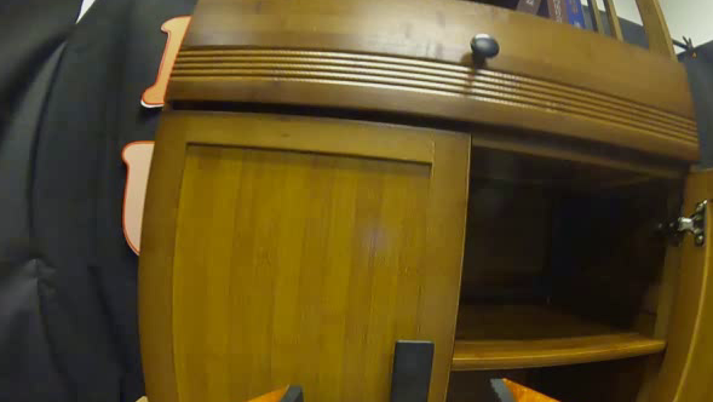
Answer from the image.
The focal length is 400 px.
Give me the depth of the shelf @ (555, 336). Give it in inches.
15.0 in.
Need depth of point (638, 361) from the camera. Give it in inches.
13.5 in.
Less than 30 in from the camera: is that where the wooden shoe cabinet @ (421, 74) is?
Yes.
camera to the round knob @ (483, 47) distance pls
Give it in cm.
30.4 cm.
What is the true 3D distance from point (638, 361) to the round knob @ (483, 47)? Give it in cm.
44.7 cm.
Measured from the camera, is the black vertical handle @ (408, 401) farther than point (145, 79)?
No.
